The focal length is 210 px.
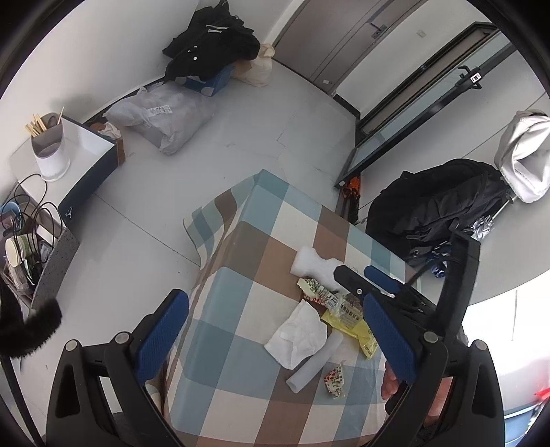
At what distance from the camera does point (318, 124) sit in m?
1.420

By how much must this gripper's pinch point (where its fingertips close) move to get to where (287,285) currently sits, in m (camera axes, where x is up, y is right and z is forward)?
(-0.027, 0.016, 0.122)

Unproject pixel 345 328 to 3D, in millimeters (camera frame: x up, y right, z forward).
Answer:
(-130, 98, 260)

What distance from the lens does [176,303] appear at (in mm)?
90

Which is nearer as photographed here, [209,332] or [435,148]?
[209,332]

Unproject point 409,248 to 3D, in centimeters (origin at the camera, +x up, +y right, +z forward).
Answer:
(-3.6, 35.0, 46.9)

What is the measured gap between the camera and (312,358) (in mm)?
221

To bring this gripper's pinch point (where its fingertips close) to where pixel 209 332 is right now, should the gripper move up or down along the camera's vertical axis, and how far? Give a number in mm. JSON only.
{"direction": "down", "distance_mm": 62}

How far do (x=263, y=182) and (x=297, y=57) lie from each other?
231.4cm

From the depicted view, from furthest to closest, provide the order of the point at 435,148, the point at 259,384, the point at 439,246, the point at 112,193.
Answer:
the point at 435,148 → the point at 112,193 → the point at 439,246 → the point at 259,384

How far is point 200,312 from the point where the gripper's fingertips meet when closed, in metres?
0.114

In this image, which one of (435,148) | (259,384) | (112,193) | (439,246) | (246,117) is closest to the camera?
(259,384)

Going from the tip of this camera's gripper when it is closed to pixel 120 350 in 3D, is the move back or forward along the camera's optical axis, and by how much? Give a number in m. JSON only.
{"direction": "back", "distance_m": 0.078}

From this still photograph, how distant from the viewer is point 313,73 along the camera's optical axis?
1.791m

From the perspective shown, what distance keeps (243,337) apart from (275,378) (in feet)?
0.207

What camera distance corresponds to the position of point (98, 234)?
0.491 meters

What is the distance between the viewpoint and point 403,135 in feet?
2.409

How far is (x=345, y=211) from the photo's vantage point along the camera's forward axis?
105.4cm

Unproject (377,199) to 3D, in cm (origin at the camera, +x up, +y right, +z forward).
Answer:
(12.7, 37.2, 69.2)

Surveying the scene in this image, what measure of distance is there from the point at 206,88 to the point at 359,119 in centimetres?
174.2

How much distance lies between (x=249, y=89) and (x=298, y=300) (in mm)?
1436

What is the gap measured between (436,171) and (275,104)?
3.770 ft

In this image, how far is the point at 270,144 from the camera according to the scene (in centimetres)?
103.7

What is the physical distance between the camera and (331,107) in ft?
5.770

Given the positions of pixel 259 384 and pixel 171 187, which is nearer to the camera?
pixel 259 384

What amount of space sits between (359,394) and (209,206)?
0.453 metres

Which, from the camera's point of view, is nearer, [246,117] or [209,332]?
[209,332]
